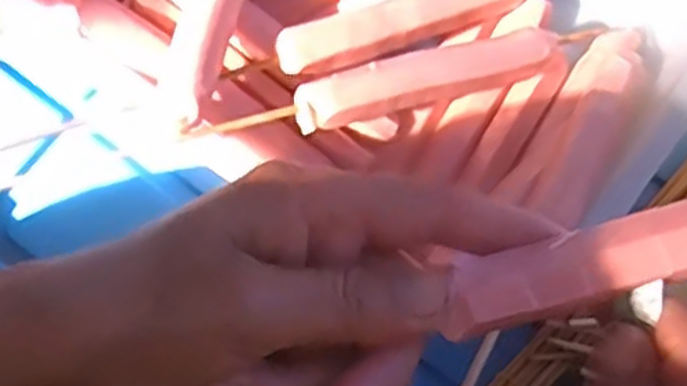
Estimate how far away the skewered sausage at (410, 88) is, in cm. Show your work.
Endpoints: (295, 112), (557, 43)
Real size ≈ 11.4 cm
Size in pixels = √((557 - 295)² + (112 - 43)²) = 271 px
Focal length ≈ 830 px
Distance = focal length × real size / size in pixels = 830 × 11.4 / 271 = 34.9 cm
